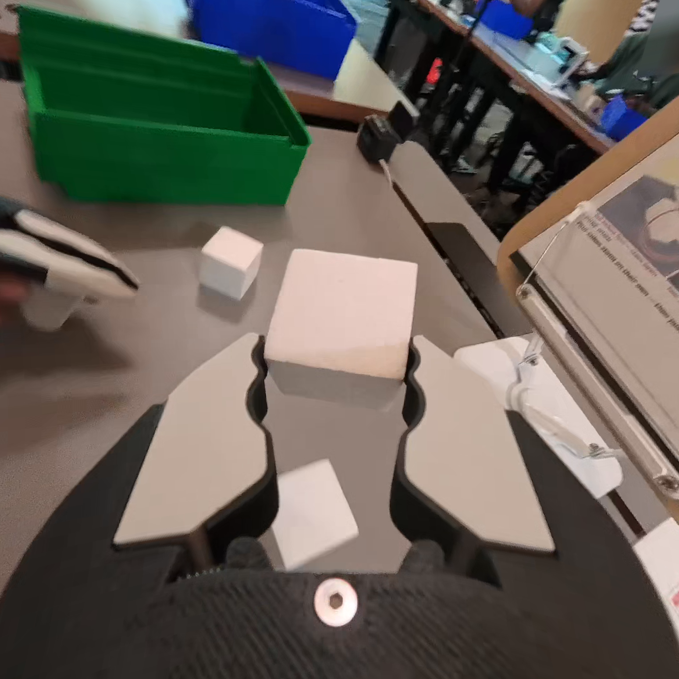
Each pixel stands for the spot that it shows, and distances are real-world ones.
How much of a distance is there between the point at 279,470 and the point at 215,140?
36.1cm

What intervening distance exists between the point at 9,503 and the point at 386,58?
3.714 meters

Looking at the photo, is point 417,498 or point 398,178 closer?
point 417,498

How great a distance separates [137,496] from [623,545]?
9.0 centimetres

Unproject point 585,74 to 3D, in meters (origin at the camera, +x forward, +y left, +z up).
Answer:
(1.652, -1.097, 1.175)

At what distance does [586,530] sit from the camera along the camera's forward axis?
6.3cm

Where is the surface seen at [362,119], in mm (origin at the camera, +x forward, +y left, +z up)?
(765, -48, 457)

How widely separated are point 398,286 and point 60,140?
0.396 meters

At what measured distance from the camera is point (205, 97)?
1.797 feet

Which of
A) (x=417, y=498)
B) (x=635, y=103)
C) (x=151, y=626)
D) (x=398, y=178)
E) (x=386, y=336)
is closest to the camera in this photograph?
(x=151, y=626)

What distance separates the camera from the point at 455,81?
216.8 centimetres

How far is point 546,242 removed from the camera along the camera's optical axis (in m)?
0.352

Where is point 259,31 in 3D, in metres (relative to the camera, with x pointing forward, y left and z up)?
(0.649, 0.141, 0.536)

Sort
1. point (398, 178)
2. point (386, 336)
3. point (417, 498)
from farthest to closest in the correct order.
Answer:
point (398, 178) → point (386, 336) → point (417, 498)

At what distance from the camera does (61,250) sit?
275mm

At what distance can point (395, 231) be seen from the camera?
0.596 meters

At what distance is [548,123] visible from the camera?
5.357 ft

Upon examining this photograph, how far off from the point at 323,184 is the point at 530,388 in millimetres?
447

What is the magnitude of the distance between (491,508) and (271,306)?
37.3cm

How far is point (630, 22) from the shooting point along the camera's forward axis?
140.6 cm

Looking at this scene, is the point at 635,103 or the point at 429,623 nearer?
the point at 429,623

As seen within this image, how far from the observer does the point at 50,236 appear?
0.268 meters
